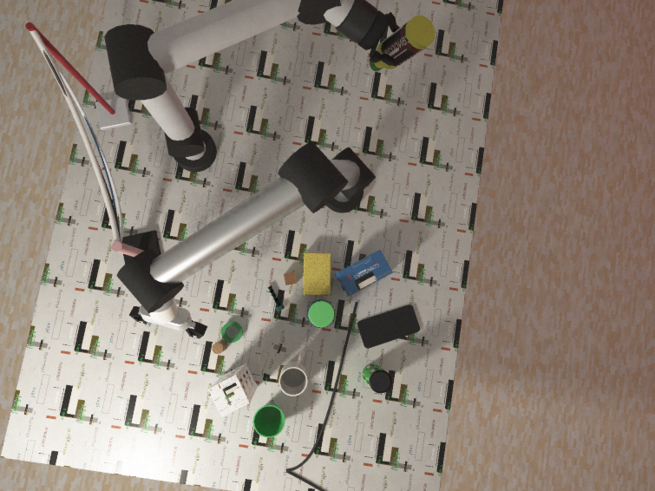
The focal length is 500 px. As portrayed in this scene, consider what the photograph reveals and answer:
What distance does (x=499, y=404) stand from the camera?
2.175 meters

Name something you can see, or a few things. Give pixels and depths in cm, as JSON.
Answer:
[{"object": "sponge", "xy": [317, 273], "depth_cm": 127.6}, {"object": "bottle", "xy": [406, 42], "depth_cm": 93.6}, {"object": "mug", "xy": [293, 377], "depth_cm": 127.7}, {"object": "box", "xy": [233, 389], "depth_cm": 106.6}]

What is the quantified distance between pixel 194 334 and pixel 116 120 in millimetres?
619

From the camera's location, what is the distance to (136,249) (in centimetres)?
121.2

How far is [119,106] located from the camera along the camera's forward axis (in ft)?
4.338

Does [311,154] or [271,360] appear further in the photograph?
[271,360]

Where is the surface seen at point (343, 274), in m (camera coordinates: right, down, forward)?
(0.041, 0.072, 1.238)

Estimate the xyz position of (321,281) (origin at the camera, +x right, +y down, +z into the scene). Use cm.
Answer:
(-1.5, 9.1, 127.4)

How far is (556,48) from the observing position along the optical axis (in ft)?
7.832

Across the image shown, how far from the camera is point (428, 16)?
1418mm

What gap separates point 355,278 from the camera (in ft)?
4.062

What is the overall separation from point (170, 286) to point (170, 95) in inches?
14.10

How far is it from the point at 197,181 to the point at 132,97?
469 millimetres

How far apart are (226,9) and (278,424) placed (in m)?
0.918

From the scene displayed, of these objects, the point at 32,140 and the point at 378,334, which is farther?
the point at 32,140

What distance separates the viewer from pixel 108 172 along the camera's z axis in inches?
46.07

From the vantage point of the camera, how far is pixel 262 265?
1.310 m
